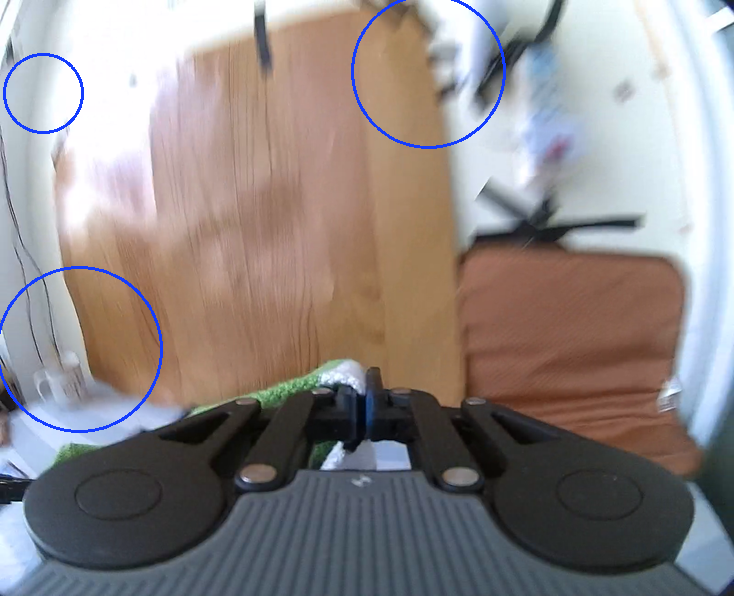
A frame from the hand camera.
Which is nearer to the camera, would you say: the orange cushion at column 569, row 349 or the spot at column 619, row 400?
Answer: Going with the spot at column 619, row 400.
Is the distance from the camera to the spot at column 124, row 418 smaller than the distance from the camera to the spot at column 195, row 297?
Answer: Yes
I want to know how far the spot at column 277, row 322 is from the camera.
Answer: Its depth is about 603 mm.
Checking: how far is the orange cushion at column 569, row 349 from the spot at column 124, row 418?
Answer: Straight line: 798 mm.
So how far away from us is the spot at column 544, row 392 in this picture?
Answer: Looks like 486 mm.
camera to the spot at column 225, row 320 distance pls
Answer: Maybe 613 mm.
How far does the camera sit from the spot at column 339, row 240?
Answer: Around 543 mm.
